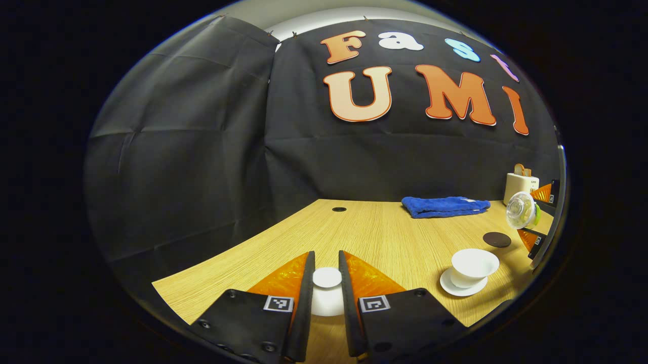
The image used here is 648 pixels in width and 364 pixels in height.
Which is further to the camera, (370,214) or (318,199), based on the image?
(318,199)

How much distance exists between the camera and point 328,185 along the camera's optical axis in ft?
2.57

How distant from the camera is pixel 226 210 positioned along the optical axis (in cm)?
52.9

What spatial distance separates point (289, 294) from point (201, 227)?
0.55 m

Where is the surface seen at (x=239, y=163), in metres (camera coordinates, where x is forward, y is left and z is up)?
(0.591, 0.344, 0.099)

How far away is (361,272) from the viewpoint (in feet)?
0.34

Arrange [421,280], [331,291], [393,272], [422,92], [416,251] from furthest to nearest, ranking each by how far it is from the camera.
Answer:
1. [422,92]
2. [416,251]
3. [393,272]
4. [421,280]
5. [331,291]

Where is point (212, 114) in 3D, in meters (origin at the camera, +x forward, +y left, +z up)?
(0.445, 0.417, 0.297)

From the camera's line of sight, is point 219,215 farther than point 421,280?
Yes

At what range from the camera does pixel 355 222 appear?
19.99 inches

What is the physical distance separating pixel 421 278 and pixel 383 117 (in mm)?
658

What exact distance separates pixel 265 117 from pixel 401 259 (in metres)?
0.85

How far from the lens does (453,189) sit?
1.784 ft

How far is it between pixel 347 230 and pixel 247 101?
0.73m

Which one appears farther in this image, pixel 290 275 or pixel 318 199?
pixel 318 199

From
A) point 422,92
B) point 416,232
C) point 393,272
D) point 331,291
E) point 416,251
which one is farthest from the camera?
point 422,92

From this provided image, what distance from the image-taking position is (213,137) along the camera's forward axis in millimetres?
468

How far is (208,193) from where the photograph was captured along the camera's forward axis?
46.4cm

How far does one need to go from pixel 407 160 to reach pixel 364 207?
0.956 ft

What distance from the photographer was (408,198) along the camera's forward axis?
60.4 cm

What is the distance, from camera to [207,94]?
0.40 m

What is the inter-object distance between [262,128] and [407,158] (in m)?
0.69

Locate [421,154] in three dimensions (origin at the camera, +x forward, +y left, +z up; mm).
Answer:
(574, -402, 138)
